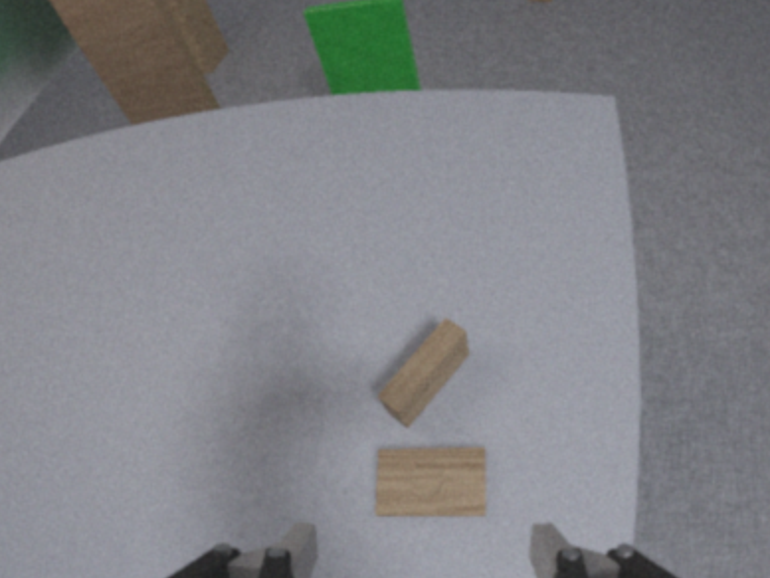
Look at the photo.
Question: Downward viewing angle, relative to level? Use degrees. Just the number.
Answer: 54

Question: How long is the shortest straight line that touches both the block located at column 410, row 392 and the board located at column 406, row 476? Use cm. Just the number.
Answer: 2.2

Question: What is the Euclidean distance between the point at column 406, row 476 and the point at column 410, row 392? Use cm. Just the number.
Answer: 7.7

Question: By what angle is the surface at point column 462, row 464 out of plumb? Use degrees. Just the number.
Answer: 90

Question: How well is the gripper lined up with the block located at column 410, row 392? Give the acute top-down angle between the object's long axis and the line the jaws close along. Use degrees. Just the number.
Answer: 50

